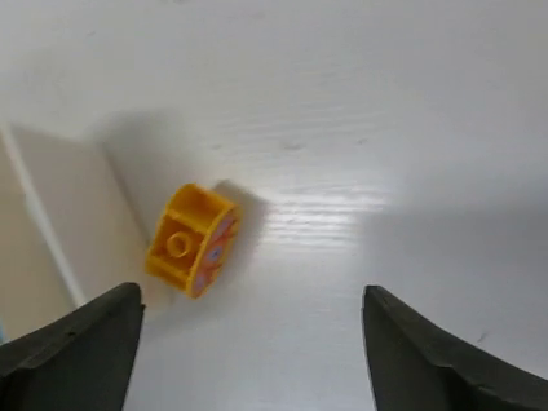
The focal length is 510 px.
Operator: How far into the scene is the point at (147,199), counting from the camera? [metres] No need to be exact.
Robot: It's about 0.34 metres away.
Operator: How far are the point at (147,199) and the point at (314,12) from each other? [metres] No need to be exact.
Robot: Close to 0.16 metres.
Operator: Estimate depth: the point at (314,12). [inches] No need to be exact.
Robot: It's roughly 12 inches from the lens.
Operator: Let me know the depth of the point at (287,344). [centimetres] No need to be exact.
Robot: About 31 centimetres.
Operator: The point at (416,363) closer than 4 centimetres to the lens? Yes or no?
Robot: no
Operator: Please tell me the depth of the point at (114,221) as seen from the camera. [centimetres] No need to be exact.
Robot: About 31 centimetres from the camera.
